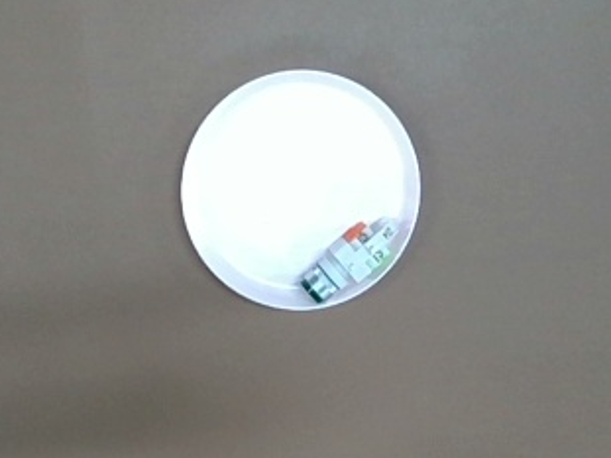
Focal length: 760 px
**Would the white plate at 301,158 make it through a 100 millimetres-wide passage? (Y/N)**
N.

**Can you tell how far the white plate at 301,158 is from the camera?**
599 millimetres.

